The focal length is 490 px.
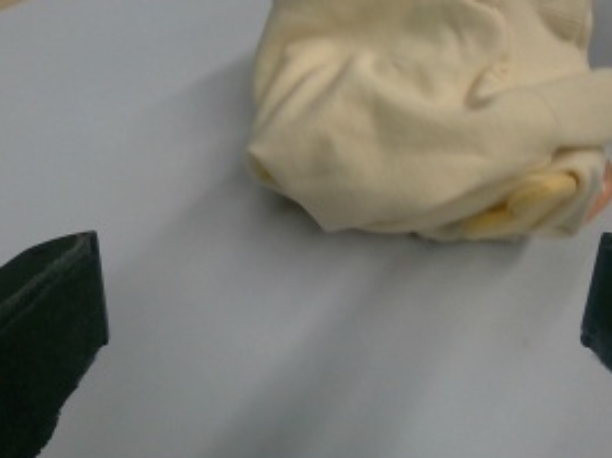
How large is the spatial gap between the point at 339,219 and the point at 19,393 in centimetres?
12.9

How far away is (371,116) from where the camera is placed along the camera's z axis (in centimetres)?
16.9

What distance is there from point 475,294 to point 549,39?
10.6cm

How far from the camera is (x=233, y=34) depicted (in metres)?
0.295

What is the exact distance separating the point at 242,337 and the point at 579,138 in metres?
0.139

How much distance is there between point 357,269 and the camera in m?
0.212

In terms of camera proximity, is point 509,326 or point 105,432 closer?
point 105,432

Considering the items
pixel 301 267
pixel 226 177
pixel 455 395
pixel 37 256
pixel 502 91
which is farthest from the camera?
pixel 226 177

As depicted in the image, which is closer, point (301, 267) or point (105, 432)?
point (105, 432)

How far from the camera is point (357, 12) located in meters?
0.192

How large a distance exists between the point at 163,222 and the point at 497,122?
0.139m

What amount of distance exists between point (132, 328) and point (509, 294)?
0.157 metres

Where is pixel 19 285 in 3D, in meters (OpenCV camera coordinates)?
(-0.039, 0.008, 0.067)

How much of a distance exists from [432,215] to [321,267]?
0.178ft

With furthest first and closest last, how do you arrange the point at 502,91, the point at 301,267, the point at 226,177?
the point at 226,177 → the point at 301,267 → the point at 502,91

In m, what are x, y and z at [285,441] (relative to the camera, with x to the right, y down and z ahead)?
(-0.007, 0.073, 0.170)

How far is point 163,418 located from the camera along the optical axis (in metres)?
0.169

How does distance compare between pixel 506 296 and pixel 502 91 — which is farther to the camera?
pixel 506 296

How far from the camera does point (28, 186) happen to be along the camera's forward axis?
0.705 feet

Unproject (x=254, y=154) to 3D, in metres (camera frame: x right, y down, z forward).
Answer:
(-0.020, -0.028, 0.184)

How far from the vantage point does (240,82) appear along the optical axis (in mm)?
271

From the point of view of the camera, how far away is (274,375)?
182 millimetres

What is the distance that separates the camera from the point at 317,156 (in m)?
0.173
